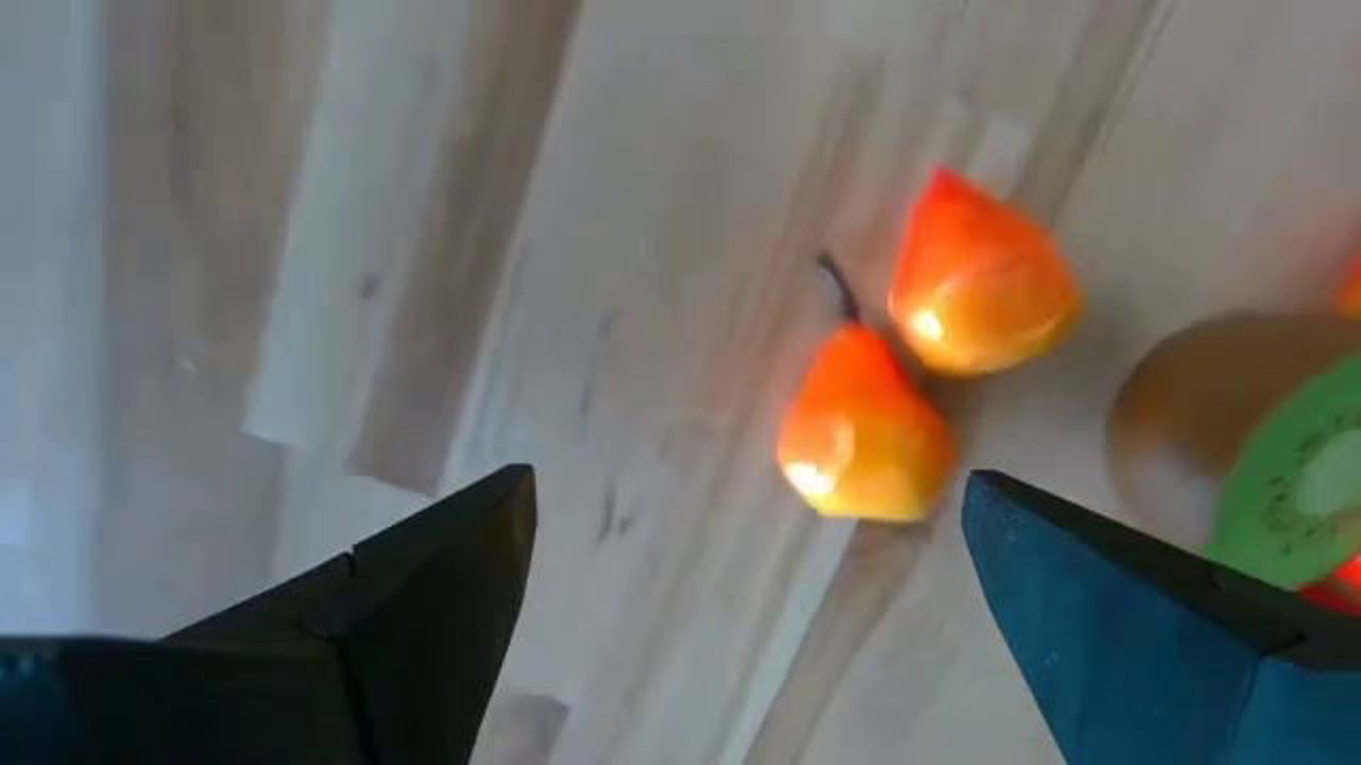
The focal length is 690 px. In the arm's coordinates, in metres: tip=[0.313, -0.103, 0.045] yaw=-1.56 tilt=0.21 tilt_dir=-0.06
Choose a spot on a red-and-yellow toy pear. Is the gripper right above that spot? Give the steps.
Red-and-yellow toy pear: at (985, 298)
Going straight down, the gripper lands at: (730, 455)
Error right in the image ~ 0.038 m
Error up in the image ~ 0.033 m
Image right, in the arm's axes = (cos(yaw), sin(yaw)) = (cos(-1.56), sin(-1.56)) = (0.011, -1.000)
Image up, in the arm's axes = (-sin(yaw), cos(yaw)) = (1.000, 0.011)
Move = error right * image right + error up * image up = 0.038 * (0.011, -1.000) + 0.033 * (1.000, 0.011) = (0.033, -0.038) m
Goal = tip + move = (0.313, -0.103) + (0.033, -0.038) = (0.346, -0.141) m
Distance to move = sqrt(0.033**2 + (-0.038)**2) = 0.050 m
Lined up (within 0.02 m)? 0.050 >= 0.02, so no
